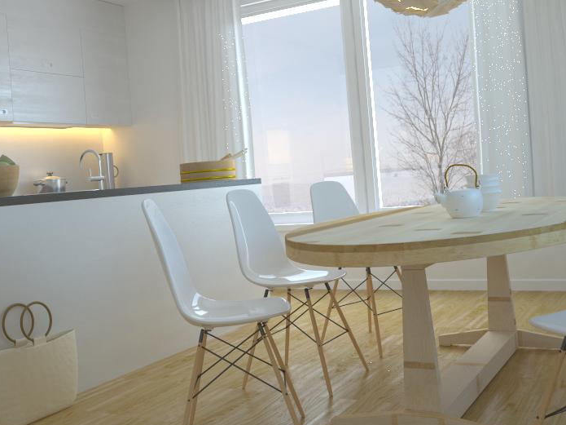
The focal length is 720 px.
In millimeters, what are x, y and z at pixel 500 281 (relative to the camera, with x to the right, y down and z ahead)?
(1078, 337, 3610)

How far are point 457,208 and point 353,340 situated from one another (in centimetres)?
96

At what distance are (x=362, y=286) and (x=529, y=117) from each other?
184 centimetres

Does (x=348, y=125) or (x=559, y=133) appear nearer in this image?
(x=559, y=133)

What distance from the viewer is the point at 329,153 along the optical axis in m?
5.98

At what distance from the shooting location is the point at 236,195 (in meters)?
3.46

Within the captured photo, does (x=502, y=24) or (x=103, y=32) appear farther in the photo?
(x=103, y=32)

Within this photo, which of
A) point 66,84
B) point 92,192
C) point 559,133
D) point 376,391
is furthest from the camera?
point 66,84

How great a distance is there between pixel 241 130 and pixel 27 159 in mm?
1882

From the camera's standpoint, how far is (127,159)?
6923 mm

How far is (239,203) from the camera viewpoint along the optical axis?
3.47m

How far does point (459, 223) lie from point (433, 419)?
678 mm

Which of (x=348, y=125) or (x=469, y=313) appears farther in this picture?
(x=348, y=125)

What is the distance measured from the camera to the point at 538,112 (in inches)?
197

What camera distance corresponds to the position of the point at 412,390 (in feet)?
8.40

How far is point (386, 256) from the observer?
82.4 inches

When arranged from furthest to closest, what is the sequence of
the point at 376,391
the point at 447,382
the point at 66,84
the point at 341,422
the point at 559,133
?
the point at 66,84, the point at 559,133, the point at 376,391, the point at 447,382, the point at 341,422

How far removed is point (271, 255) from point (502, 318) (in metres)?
1.19

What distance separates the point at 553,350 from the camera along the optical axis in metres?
3.56

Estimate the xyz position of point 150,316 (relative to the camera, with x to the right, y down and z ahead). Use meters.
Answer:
(-0.72, 0.56, 3.94)

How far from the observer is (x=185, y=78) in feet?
21.2

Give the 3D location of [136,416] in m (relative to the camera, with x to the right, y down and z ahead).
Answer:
(-0.61, 0.84, 3.05)

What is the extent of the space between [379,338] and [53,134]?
403 cm
